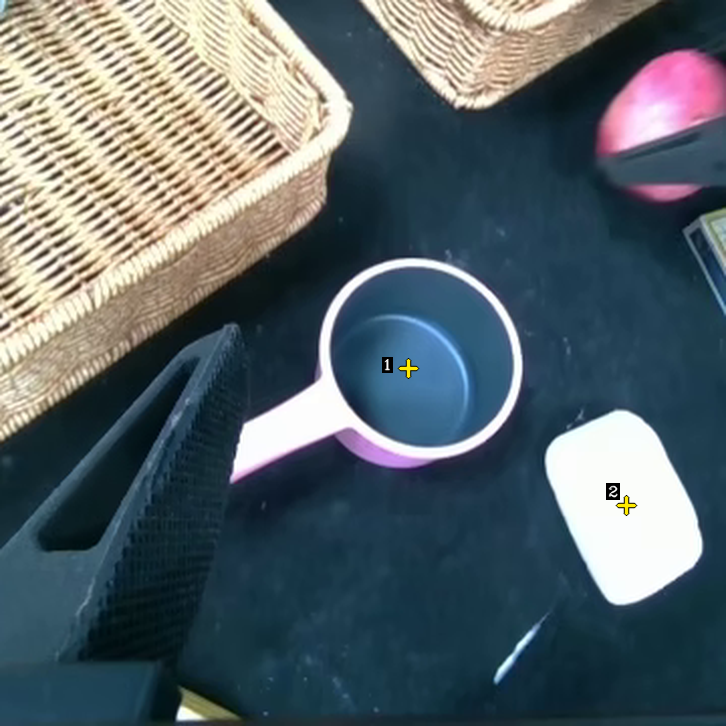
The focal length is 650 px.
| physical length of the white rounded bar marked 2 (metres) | 0.08 |
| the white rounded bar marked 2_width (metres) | 0.06 |
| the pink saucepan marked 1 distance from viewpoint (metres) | 0.32 |
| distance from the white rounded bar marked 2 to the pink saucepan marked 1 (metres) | 0.12 |
